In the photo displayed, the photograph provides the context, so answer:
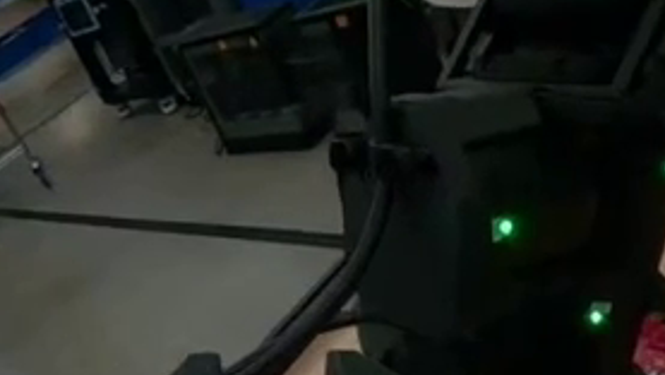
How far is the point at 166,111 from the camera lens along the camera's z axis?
13.976ft

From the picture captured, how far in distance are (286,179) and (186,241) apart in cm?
44.5

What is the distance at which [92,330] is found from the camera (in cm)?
248.5

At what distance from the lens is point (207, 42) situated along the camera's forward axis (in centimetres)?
310.0

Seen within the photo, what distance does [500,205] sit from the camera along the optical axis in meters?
0.244

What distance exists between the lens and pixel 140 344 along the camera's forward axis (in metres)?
2.305

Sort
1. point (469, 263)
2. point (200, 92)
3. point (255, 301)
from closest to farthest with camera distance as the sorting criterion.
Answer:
point (469, 263), point (255, 301), point (200, 92)

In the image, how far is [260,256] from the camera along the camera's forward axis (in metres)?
2.517

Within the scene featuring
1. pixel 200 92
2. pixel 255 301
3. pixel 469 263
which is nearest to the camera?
pixel 469 263

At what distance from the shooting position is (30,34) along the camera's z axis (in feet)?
15.309

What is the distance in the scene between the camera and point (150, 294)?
2564 mm

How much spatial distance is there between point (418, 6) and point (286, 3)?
2.166 feet

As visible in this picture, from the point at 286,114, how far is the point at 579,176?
112.33 inches

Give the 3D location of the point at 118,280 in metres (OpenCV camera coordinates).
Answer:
(-0.779, 0.334, 2.738)

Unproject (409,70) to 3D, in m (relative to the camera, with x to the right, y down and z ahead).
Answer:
(0.230, -0.368, 2.619)

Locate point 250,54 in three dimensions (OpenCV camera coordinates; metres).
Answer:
(-0.324, -0.507, 3.022)

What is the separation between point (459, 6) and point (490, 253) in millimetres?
332

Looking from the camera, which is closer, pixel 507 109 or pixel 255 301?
pixel 507 109

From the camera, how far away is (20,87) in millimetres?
4937

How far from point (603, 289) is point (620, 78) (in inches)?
3.06

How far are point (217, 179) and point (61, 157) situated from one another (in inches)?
61.22

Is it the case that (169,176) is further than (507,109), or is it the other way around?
(169,176)
